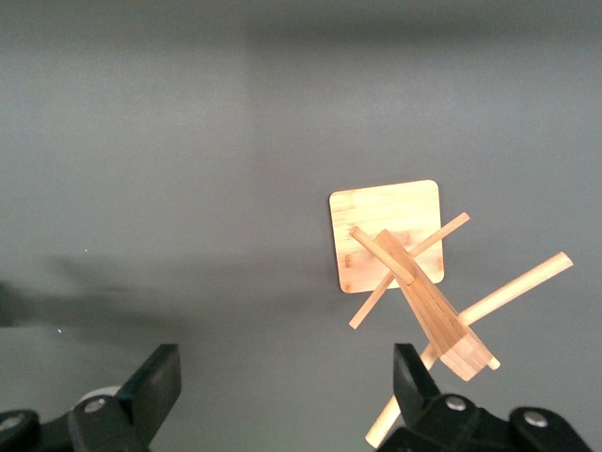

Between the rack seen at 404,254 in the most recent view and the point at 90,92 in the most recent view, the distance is 0.515m.
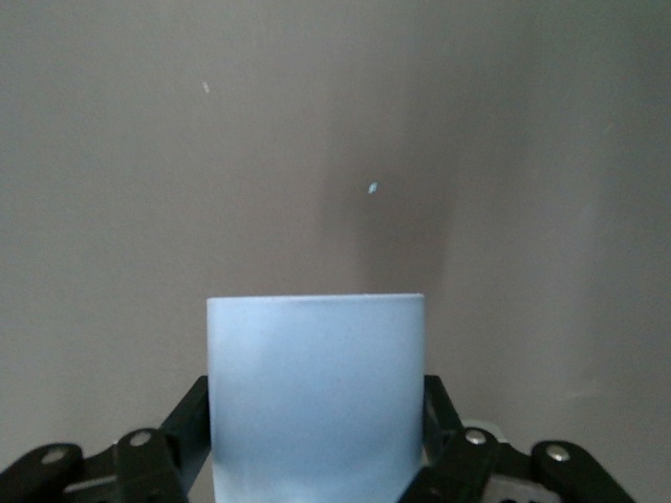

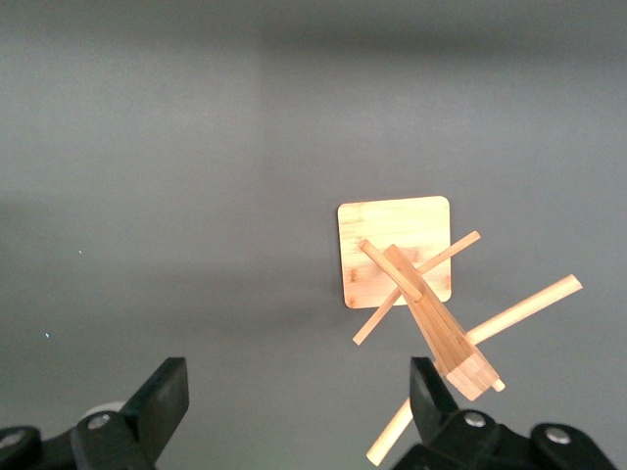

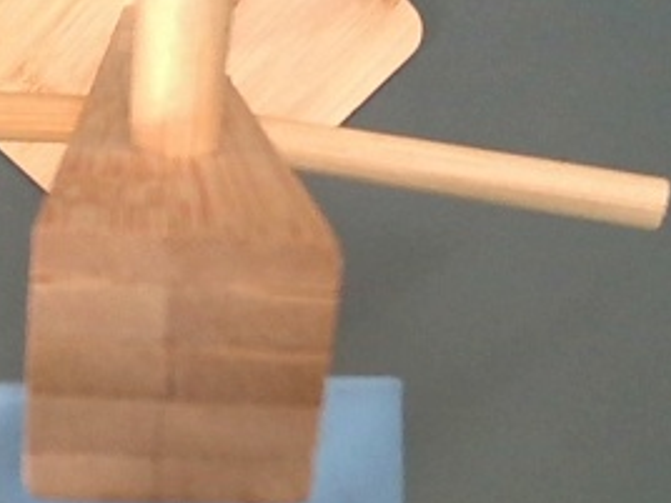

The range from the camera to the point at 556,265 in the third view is 0.566m.
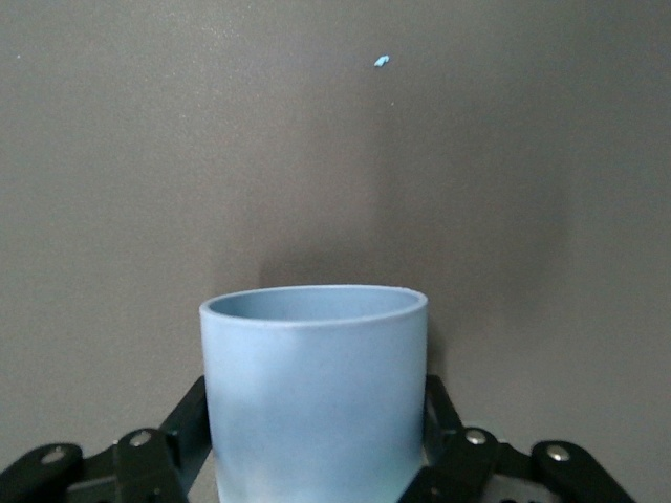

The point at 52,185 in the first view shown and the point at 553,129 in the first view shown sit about 0.770m from each other.
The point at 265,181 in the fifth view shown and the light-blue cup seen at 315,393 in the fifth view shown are 0.107m apart.
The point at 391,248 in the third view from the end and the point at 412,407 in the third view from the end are 0.416m apart.
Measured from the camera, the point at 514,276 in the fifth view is 0.184m away.
